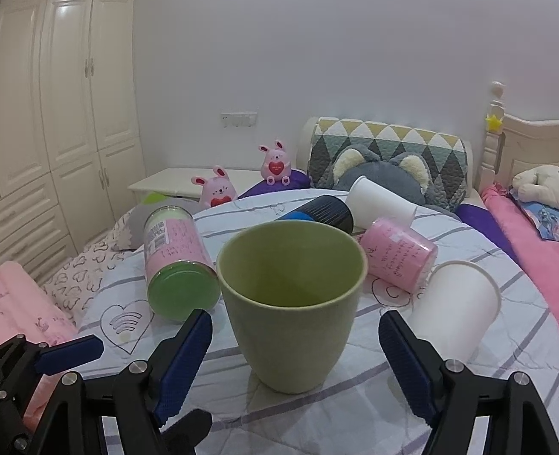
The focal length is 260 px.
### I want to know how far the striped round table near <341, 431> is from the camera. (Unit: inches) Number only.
4.9

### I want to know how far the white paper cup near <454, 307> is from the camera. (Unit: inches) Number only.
5.6

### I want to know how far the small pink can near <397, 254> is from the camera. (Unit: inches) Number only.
8.9

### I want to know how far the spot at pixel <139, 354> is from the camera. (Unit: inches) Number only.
7.1

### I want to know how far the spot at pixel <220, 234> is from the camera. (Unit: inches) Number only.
14.1

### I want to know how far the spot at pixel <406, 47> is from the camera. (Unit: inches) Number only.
33.1

